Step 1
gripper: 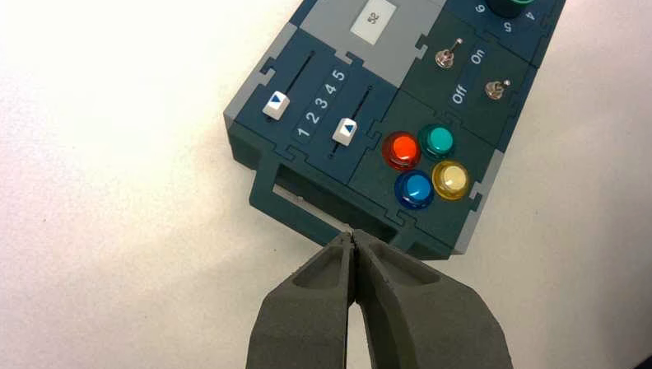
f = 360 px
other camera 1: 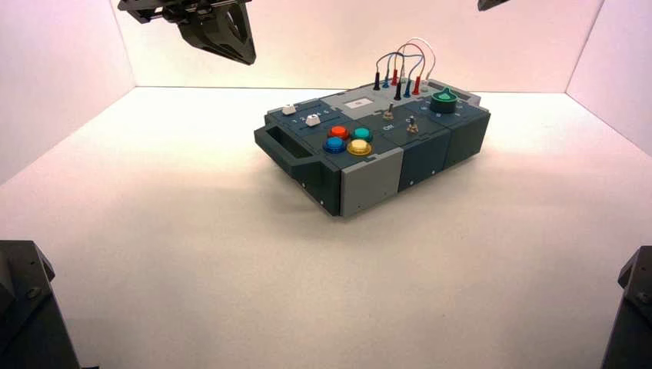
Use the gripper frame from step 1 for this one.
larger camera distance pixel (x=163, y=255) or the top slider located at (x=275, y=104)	Pixel (x=163, y=255).
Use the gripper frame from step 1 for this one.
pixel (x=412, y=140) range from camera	11.3 in.
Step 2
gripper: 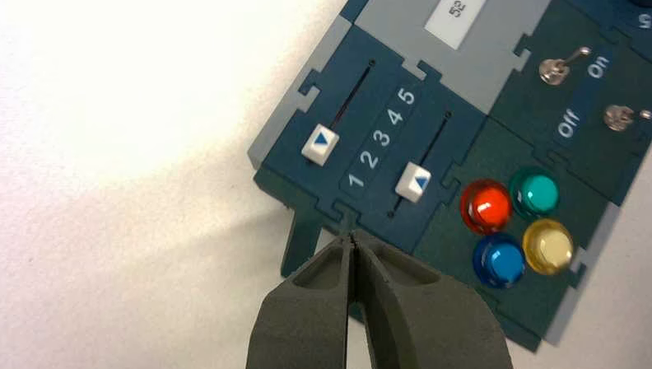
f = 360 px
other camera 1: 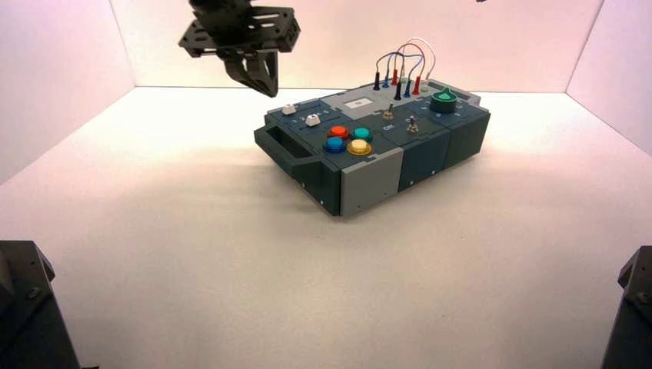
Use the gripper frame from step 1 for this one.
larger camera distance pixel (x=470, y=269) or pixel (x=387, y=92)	Pixel (x=470, y=269).
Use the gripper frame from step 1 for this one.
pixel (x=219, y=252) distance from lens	13.2 in.
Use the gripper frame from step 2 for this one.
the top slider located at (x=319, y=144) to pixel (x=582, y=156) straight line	6.8 in.
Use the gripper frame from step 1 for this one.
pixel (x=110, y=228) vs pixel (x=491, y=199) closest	Pixel (x=110, y=228).
